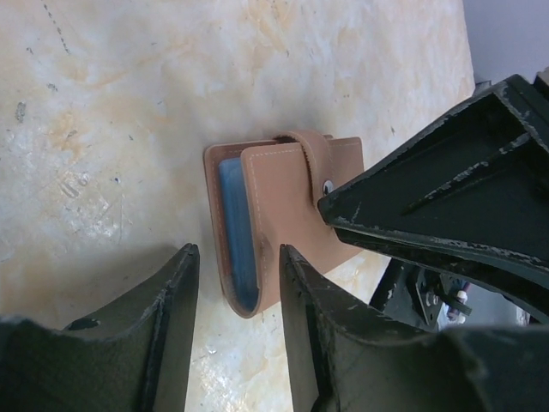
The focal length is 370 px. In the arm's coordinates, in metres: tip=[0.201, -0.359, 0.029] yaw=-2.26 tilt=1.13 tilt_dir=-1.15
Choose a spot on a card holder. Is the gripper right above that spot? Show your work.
Card holder: pixel (294, 166)
Where the gripper would land: (212, 252)
Gap right in the picture ≈ 0.029 m
Gap up in the picture ≈ 0.038 m
Picture right, in the arm's axes = (cos(yaw), sin(yaw)) = (cos(-2.26), sin(-2.26)) = (-0.636, -0.772)
Picture up, in the arm's axes = (-sin(yaw), cos(yaw)) = (0.772, -0.636)
Move = gap right × picture right + gap up × picture up = 0.029 × (-0.636, -0.772) + 0.038 × (0.772, -0.636) = (0.011, -0.047) m
Goal = tip + move = (0.201, -0.359) + (0.011, -0.047) = (0.212, -0.406) m
Distance to move = √(0.011² + (-0.047)²) = 0.048 m
Lined up (within 0.02 m)? 0.048 ≥ 0.02, so no
